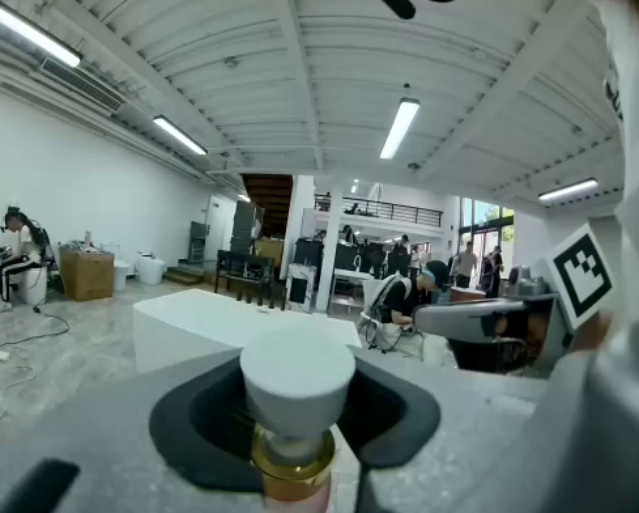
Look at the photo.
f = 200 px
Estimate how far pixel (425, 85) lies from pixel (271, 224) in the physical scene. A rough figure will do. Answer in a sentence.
My estimate is 494 cm.
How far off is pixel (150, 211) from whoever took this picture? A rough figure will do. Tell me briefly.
Around 317 cm.
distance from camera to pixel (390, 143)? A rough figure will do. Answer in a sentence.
Its depth is about 231 cm.
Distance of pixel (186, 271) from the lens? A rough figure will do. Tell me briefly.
Looks like 392 cm.
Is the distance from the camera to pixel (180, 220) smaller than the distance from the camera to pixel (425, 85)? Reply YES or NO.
NO
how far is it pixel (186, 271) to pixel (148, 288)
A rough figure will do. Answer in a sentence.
I get 116 cm.
